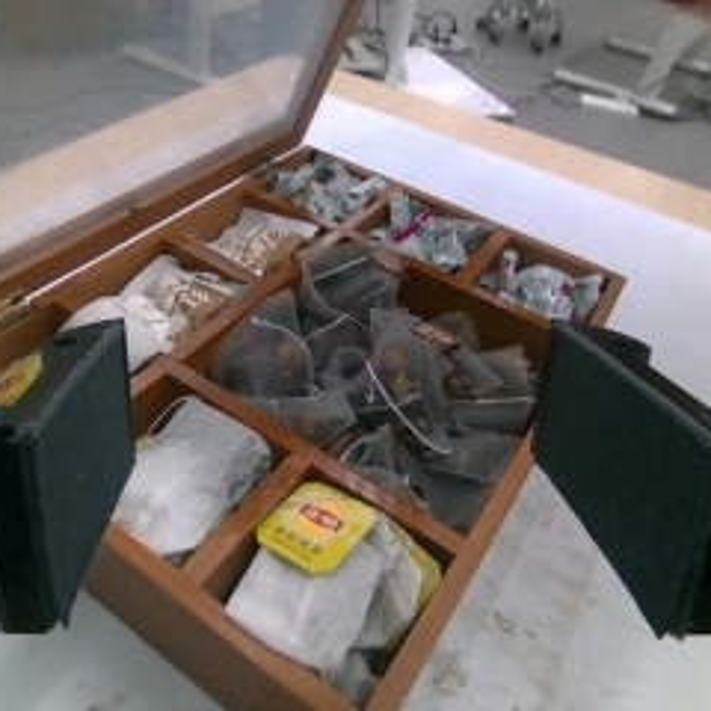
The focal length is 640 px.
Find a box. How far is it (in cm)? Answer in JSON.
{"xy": [4, 211], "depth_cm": 21.9}
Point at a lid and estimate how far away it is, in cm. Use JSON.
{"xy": [39, 119], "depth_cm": 20.3}
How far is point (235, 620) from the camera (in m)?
0.17
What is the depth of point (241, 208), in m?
0.34
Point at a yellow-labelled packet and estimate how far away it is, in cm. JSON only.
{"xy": [315, 525], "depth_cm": 19.6}
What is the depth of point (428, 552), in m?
0.20
